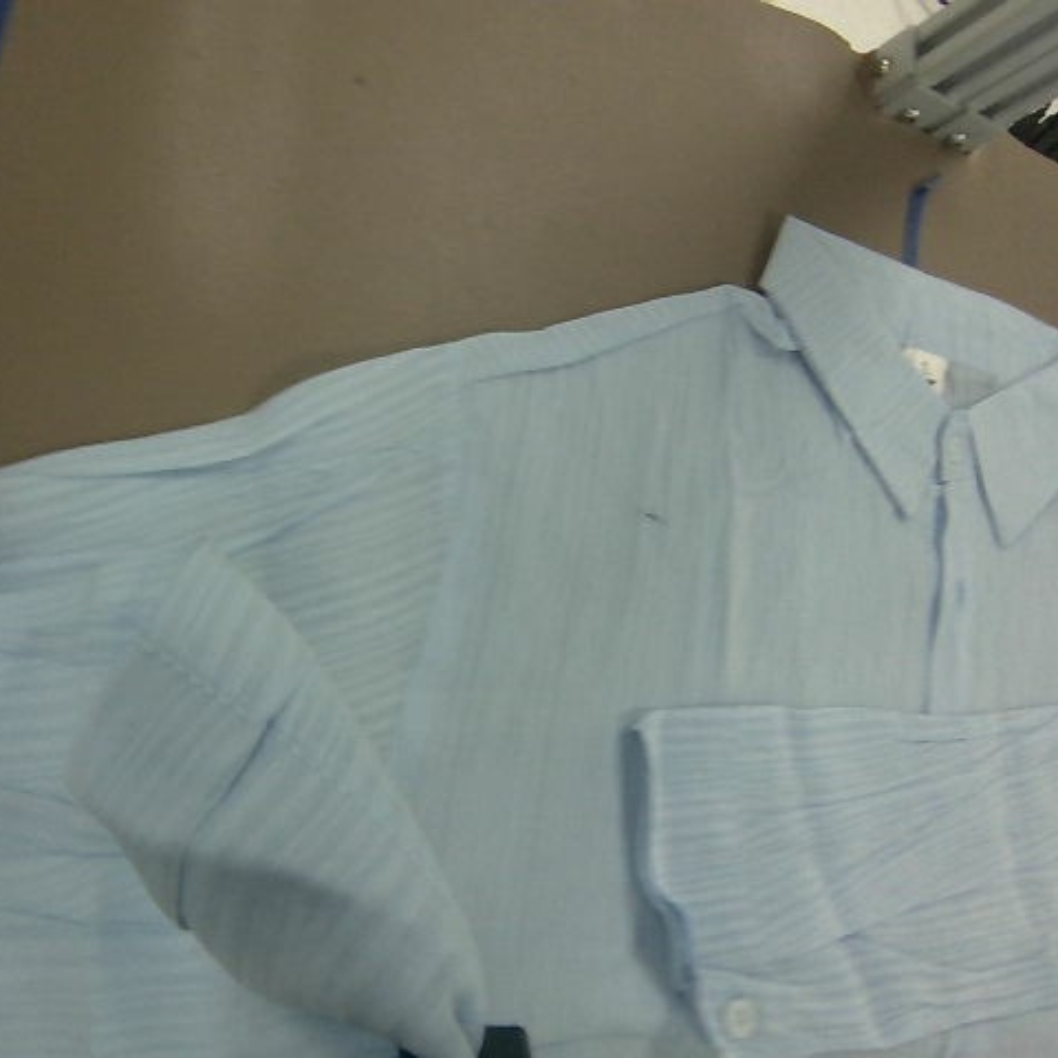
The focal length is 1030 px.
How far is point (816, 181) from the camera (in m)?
0.454
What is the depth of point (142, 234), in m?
0.317
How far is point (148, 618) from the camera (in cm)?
29.6
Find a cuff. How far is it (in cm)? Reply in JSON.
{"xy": [322, 880], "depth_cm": 18.3}
